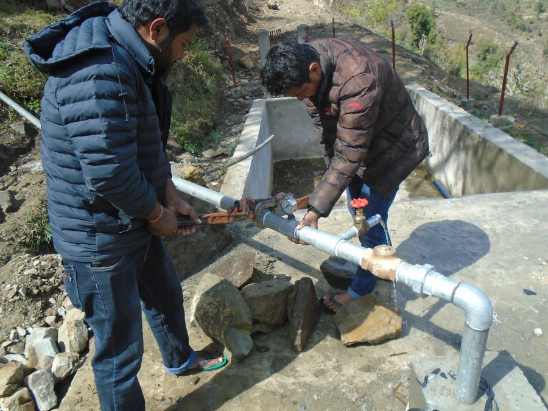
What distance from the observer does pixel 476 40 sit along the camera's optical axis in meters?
51.2

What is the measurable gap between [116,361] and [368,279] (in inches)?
61.2

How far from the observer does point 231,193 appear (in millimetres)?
3660

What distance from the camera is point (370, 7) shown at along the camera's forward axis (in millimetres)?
27906

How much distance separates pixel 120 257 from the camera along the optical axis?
1593 millimetres

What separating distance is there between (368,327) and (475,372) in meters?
0.87

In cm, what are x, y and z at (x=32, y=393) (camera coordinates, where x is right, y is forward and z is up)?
(-132, 213, -103)

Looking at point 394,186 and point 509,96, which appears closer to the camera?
point 394,186

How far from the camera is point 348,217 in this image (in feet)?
12.0

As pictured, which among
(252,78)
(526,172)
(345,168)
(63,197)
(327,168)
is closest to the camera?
(63,197)

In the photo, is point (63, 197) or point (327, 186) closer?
point (63, 197)

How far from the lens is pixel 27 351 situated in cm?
240

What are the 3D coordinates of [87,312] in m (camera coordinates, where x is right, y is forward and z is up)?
(-0.77, 1.62, -0.44)

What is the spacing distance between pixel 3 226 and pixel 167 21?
2.65 meters

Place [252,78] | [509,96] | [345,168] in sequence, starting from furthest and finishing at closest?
[509,96] → [252,78] → [345,168]

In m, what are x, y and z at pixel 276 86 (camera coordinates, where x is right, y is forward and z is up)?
(0.01, 1.94, 0.59)

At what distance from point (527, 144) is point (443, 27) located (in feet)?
190

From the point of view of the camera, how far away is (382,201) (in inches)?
93.5

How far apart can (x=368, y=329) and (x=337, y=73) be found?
1442mm

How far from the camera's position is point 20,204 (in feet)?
11.2

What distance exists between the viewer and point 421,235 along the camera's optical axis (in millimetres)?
3301

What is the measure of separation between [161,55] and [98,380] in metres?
1.37

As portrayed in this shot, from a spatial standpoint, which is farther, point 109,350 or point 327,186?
point 327,186
